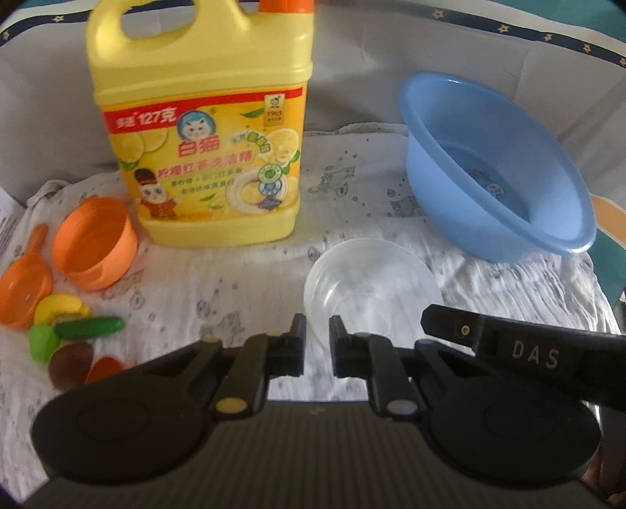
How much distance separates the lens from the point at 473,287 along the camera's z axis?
0.838ft

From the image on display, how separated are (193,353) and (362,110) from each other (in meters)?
0.34

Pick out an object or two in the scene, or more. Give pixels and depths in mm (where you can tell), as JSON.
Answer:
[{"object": "orange lid", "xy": [24, 290]}, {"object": "orange cup", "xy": [94, 247], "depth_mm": 230}, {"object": "clear bowl", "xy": [372, 282]}, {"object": "blue basin", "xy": [497, 165], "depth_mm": 360}, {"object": "printed cloth", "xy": [235, 282], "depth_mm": 236}, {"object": "yellow detergent jug", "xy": [204, 129], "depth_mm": 162}]

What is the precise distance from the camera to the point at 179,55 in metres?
0.12

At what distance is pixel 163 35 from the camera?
120 millimetres

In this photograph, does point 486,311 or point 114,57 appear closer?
point 114,57

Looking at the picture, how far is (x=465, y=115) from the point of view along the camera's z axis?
33.2 centimetres

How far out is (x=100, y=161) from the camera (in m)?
0.30

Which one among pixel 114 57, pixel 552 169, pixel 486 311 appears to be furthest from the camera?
pixel 552 169

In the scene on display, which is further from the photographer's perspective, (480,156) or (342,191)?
(480,156)

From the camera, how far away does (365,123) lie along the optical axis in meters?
0.34

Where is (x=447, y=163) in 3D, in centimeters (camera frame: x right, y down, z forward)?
(10.2, -6.8, 20.3)

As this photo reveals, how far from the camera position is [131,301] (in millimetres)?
212

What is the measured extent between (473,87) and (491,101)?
3.5cm

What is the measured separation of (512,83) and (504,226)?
0.28 m

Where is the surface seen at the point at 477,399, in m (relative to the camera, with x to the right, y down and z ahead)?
(0.040, 0.036, 0.056)

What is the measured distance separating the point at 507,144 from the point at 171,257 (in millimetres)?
449

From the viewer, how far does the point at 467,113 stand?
329 mm
